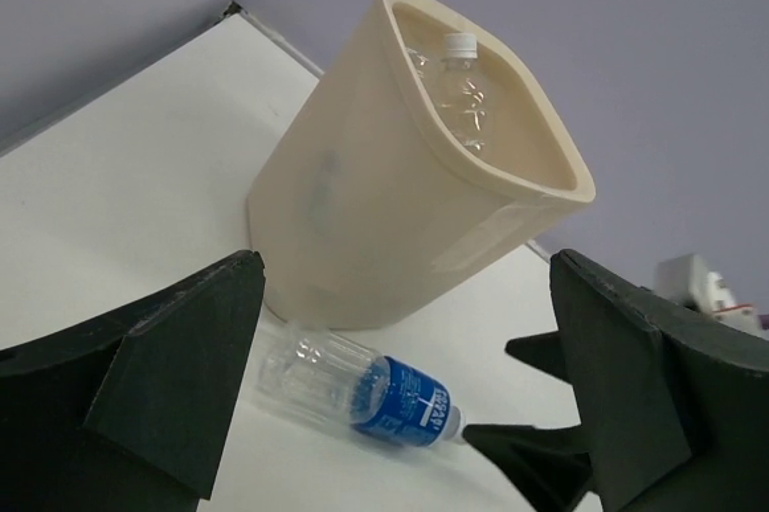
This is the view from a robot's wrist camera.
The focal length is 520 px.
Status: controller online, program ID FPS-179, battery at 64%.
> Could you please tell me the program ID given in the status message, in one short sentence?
The program ID is FPS-179.
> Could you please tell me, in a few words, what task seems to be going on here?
Putting plastic bottles into a bin
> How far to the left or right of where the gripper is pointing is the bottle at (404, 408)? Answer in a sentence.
With respect to the gripper tips, the lateral displacement of the bottle at (404, 408) is 0.5 inches to the left.
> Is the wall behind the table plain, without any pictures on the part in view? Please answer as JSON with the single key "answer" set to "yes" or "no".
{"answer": "yes"}
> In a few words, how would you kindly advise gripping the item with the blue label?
Grip gently around its middle
